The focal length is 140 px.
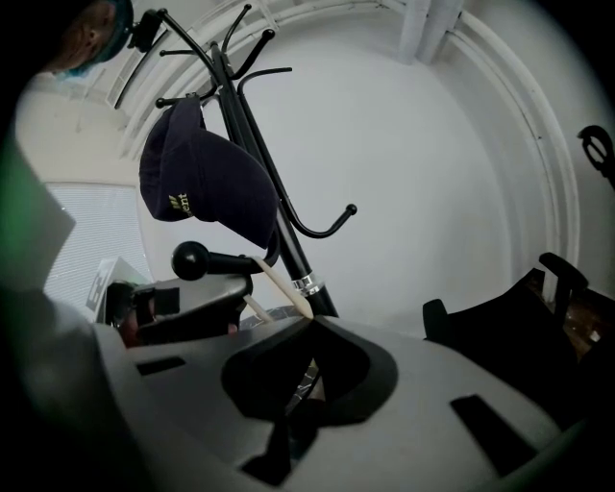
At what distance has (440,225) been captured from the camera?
2.159ft

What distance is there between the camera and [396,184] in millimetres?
671

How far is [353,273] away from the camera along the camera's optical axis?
2.501 ft

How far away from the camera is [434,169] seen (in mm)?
620

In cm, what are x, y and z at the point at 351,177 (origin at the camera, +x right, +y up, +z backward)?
(21.2, 34.3, -70.1)

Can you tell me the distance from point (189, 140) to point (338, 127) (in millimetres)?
830

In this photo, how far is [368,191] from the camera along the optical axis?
697 millimetres

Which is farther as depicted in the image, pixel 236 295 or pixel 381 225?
pixel 381 225

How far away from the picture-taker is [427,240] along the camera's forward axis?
679 millimetres

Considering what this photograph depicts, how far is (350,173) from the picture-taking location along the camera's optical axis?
2.294 feet

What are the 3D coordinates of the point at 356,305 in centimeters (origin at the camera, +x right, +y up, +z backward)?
(26.9, -35.7, -77.9)

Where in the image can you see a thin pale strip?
(283, 285)

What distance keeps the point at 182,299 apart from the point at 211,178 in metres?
0.108

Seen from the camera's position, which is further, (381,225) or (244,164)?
(381,225)

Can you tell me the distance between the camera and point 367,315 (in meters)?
0.777

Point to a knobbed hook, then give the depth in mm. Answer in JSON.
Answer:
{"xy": [189, 258], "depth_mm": 59}

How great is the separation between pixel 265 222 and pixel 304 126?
33.77 inches

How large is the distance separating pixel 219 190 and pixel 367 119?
92.4 centimetres

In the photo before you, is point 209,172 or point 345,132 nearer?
point 209,172
